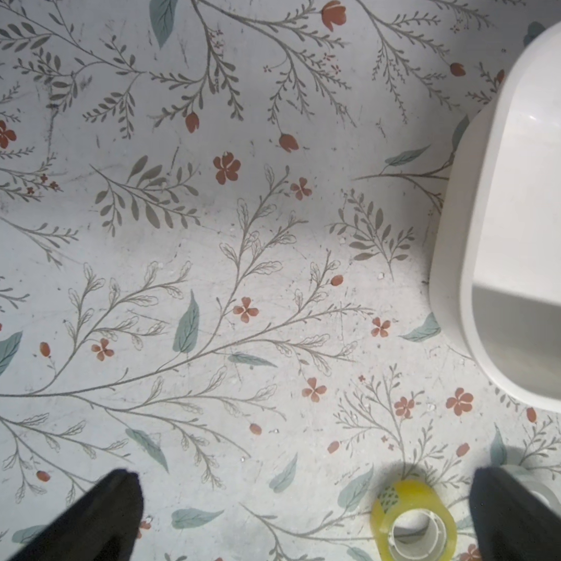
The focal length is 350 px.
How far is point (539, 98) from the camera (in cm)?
20.8
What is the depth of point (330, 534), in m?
0.226
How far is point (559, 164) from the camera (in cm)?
21.8
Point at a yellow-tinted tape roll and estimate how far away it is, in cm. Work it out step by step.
Pixel: (415, 560)
Opposite edges: (378, 549), (447, 511)
Apparent span = √((447 − 378)² + (549 − 511)²) = 79 px
Physical span ≈ 4.7 cm
Distance from the camera = focal length × physical span ÷ apparent span = 350 × 4.7 ÷ 79 = 20.8 cm
